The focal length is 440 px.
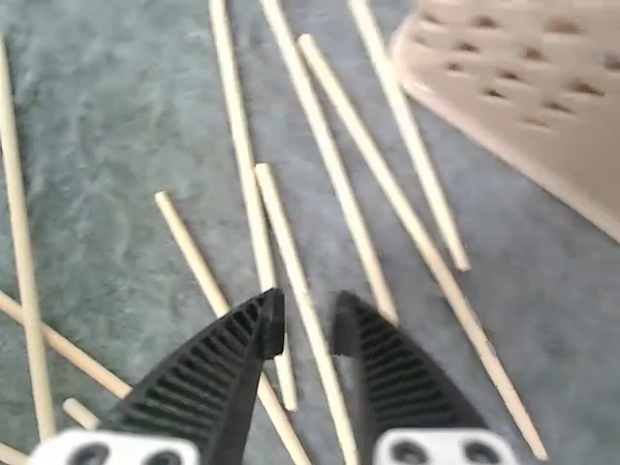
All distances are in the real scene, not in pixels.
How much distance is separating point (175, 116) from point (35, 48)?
7.0cm

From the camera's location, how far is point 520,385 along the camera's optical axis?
17.8 centimetres

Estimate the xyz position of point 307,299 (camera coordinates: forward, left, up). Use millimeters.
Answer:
(181, 5, -28)

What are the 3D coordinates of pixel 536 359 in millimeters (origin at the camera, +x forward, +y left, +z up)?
(178, -88, -51)

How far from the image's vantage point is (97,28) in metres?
0.190

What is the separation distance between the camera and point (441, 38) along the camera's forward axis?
13.9 cm

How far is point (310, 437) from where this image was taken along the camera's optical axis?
18.0 cm

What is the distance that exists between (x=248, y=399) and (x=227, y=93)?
13.1cm

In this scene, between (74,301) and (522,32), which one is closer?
(522,32)

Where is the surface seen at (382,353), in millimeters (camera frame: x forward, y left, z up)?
(103, -15, -28)

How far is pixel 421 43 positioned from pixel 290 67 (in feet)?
0.196

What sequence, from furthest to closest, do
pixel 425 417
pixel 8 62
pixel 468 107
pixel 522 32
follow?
pixel 8 62
pixel 468 107
pixel 522 32
pixel 425 417

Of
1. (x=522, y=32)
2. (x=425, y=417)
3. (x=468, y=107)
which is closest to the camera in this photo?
(x=425, y=417)

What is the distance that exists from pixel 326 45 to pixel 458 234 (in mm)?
98

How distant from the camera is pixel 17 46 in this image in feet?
0.625

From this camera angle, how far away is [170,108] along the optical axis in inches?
7.38

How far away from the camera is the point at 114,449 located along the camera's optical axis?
0.232 feet

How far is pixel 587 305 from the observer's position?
0.178m

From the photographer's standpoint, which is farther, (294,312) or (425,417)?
(294,312)

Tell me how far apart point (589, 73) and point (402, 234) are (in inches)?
3.51

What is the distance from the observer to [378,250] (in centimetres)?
18.2

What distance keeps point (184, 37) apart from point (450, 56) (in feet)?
0.372
